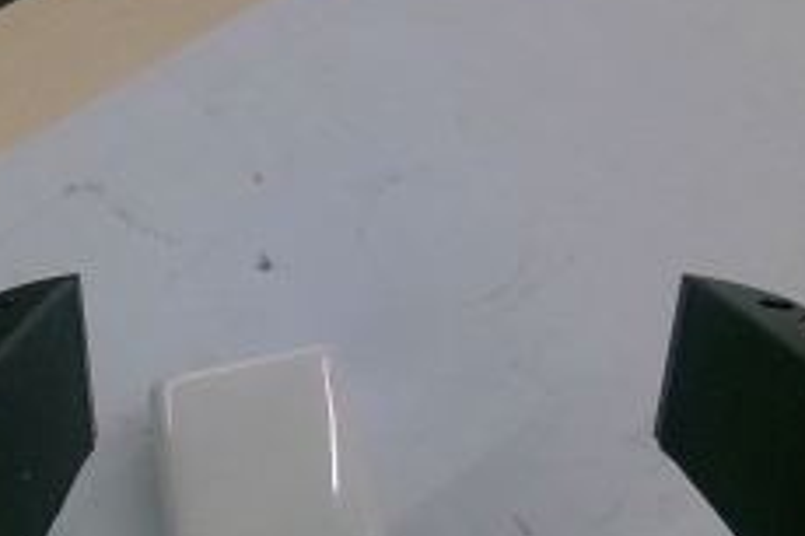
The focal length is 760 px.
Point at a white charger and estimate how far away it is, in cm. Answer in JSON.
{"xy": [264, 467], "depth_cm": 16.7}
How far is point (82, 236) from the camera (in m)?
0.234
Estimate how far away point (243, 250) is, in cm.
22.9
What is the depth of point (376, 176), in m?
0.241
